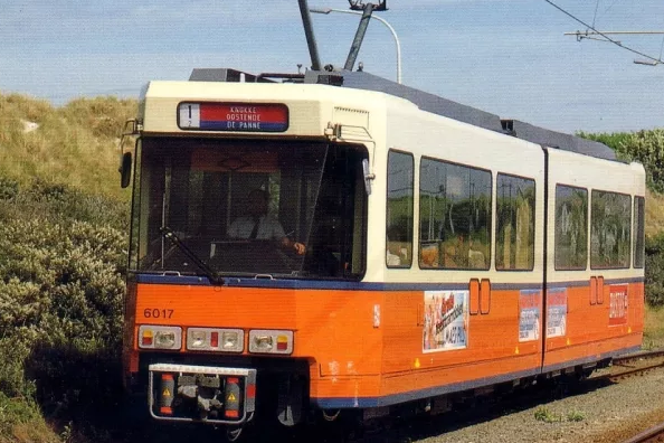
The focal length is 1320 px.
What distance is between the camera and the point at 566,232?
668 inches

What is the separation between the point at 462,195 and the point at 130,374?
12.9 ft

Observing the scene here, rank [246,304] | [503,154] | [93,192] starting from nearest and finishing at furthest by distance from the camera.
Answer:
[246,304] < [503,154] < [93,192]

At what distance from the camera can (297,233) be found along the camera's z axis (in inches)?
452

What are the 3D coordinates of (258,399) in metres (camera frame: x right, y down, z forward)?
(-0.66, 1.60, 11.96)

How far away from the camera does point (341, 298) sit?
11.5 meters

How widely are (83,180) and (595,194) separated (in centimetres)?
2033

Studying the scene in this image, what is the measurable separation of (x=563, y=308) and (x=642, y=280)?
14.3ft

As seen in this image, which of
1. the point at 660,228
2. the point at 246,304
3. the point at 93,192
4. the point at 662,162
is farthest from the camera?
the point at 662,162

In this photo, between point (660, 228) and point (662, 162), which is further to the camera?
point (662, 162)

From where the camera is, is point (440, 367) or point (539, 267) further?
point (539, 267)

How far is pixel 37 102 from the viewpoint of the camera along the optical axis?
1813 inches

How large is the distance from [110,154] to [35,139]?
2371 mm

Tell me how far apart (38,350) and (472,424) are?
5057mm

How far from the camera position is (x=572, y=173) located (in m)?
17.3

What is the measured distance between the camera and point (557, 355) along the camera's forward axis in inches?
667

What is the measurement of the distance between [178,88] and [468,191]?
3560 millimetres

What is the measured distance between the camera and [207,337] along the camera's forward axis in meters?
11.5

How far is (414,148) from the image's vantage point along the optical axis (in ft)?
40.8

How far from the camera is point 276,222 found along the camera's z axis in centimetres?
1152

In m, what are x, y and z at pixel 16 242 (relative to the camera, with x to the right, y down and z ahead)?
(-4.05, 0.26, 17.03)

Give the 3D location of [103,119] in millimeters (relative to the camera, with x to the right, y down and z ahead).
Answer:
(-8030, -3594, 46508)
